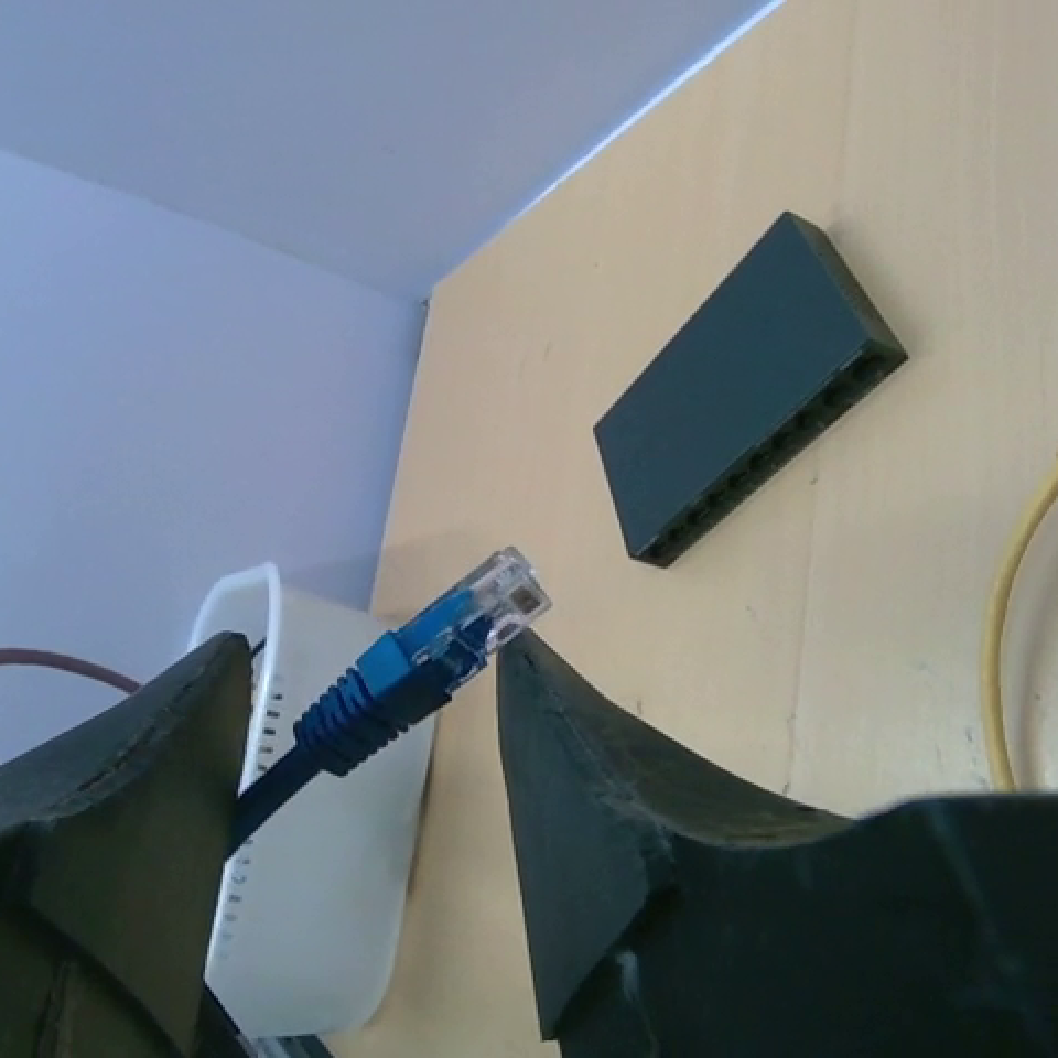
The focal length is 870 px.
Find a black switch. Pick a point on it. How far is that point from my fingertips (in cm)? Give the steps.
Where the fingertips would meet: at (372, 648), depth ~ 14.9 cm
Black switch: at (752, 419), depth ~ 39.8 cm
Ahead = object depth - fingertip depth = 39.8 - 14.9 = 24.9 cm
Right of the fingertips ~ 16.5 cm
Down from the fingertips ~ -7.2 cm
Distance = sqrt(ahead**2 + right**2 + down**2) = sqrt(24.9**2 + 16.5**2 + (-7.2)**2) = 30.7 cm
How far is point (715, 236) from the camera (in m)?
0.499
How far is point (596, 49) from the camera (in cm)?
57.0
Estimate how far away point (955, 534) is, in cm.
32.0
